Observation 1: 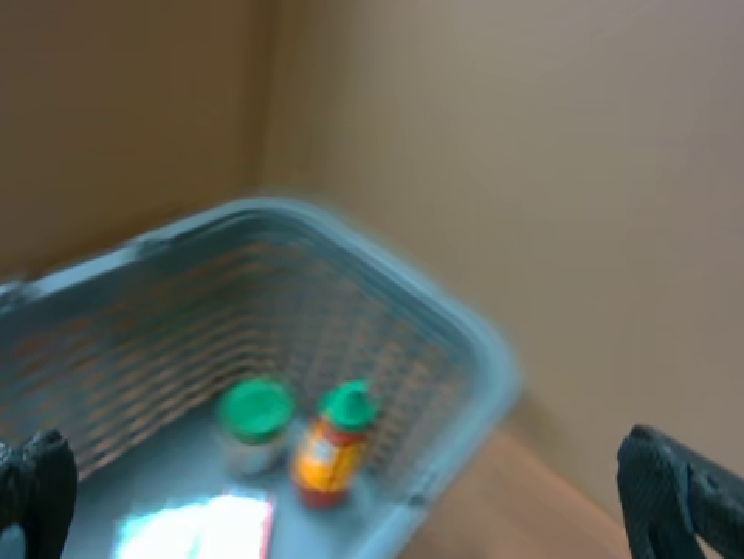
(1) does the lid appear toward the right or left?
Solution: left
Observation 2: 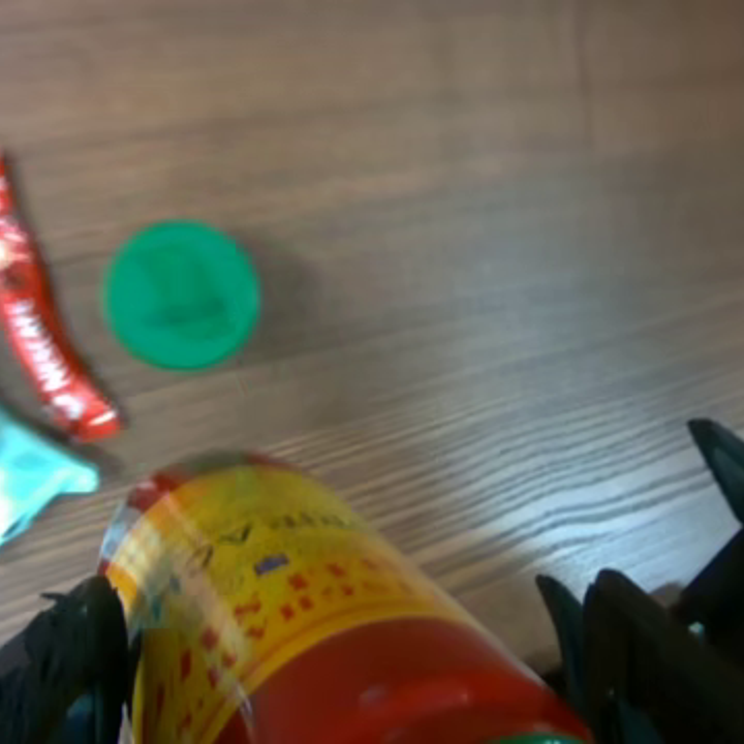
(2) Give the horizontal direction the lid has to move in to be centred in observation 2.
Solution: right
